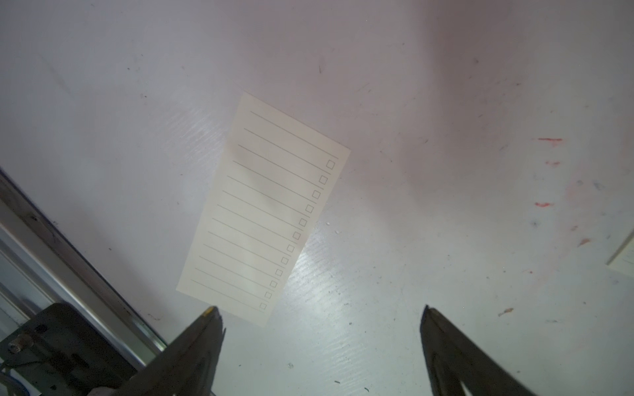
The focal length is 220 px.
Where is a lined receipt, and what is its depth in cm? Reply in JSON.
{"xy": [280, 167], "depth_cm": 13.7}
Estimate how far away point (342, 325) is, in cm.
16.6
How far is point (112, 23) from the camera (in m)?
0.12
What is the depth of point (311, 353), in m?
0.17
